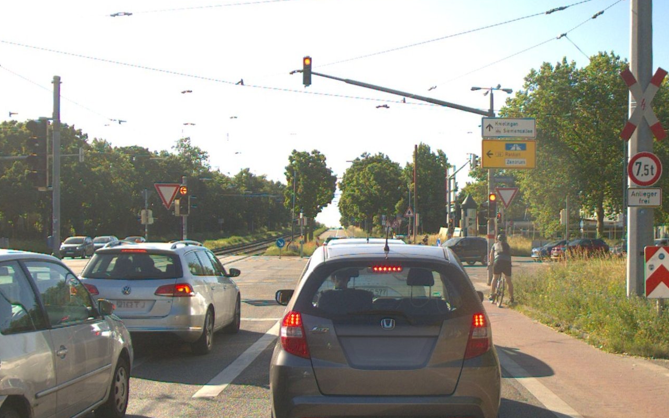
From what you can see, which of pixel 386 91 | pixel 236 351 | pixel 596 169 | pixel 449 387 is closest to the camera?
pixel 449 387

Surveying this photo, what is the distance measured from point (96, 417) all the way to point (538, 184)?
72.4 meters

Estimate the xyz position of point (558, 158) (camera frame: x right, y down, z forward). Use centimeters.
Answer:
(2112, -452, 7880)

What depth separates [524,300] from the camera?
65.1ft

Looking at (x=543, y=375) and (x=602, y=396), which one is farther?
(x=543, y=375)

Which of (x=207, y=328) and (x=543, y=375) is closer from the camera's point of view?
(x=543, y=375)

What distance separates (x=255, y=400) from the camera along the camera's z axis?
27.1 feet

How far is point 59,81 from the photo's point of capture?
573 inches

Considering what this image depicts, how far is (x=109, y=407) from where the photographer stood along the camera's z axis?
7176mm

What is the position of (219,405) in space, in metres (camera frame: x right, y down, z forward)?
(-1.08, 1.77, 8.05)

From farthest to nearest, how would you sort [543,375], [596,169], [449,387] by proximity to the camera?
1. [596,169]
2. [543,375]
3. [449,387]

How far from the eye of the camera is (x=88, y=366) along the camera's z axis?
20.5ft

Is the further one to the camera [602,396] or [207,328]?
[207,328]

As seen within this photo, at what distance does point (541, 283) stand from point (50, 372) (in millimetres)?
15081

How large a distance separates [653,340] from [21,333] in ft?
31.2

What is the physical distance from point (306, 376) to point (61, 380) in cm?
162

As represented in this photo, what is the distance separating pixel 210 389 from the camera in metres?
8.77

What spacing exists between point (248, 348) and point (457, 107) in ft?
49.7

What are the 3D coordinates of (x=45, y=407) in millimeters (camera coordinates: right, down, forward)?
(-1863, 1226, 5574)

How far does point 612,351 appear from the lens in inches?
480

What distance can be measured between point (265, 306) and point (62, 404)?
1448 cm

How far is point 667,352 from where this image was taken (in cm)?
1179

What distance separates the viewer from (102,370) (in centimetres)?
654
